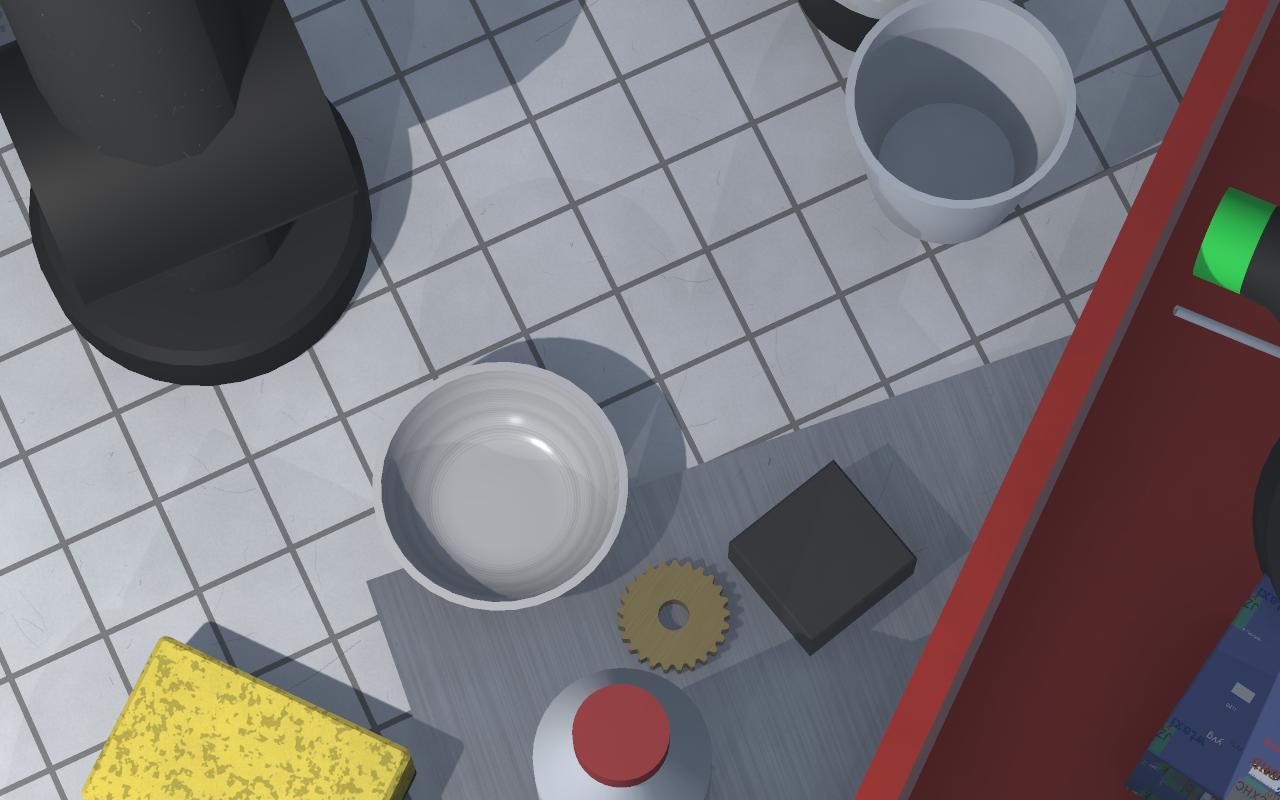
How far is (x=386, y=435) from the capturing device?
139.7cm

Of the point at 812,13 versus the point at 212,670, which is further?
the point at 812,13

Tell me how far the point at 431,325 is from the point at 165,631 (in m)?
0.142

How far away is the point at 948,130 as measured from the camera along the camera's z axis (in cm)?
145.2

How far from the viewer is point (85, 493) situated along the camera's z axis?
142.5cm

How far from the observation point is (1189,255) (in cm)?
144.1

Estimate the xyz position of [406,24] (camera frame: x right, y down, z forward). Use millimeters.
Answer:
(-83, -134, 1468)

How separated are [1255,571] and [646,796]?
0.845 feet

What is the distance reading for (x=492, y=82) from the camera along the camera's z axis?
4.797 ft

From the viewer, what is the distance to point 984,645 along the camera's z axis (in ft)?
4.612

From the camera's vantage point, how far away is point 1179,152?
4.184 ft

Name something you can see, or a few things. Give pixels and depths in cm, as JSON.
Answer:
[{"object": "block", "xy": [821, 557], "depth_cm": 138.8}, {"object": "gear", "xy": [663, 594], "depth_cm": 140.4}]

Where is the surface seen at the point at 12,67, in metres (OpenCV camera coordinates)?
(-0.199, -0.106, 1.306)

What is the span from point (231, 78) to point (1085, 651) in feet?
1.171

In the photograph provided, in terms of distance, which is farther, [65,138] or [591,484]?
[591,484]

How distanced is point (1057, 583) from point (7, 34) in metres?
0.876

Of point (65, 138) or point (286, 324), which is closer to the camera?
point (65, 138)

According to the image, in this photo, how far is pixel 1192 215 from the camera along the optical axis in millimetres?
1445
